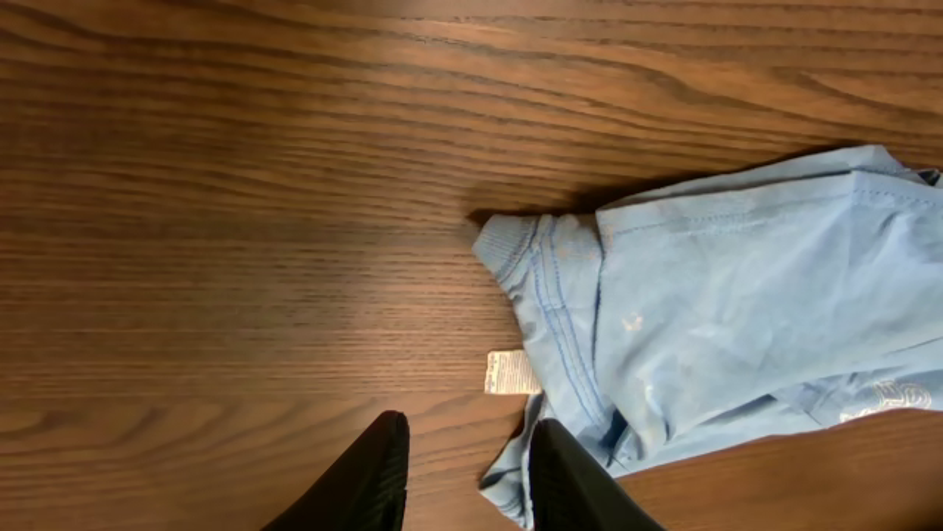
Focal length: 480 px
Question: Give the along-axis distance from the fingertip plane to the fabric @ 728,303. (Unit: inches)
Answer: approximately 4.4 inches

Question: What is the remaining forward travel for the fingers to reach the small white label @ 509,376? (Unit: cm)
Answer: approximately 11.8 centimeters

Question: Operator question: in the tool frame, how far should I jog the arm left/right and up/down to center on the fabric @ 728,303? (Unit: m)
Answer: right: 0.114 meters and down: 0.035 meters

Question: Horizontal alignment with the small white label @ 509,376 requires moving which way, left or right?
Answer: right

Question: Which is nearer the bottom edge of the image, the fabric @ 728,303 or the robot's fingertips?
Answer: the robot's fingertips

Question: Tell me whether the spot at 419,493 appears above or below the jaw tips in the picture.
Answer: below

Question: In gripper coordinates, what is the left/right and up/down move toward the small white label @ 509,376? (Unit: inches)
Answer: right: 0.7 inches and down: 3.2 inches

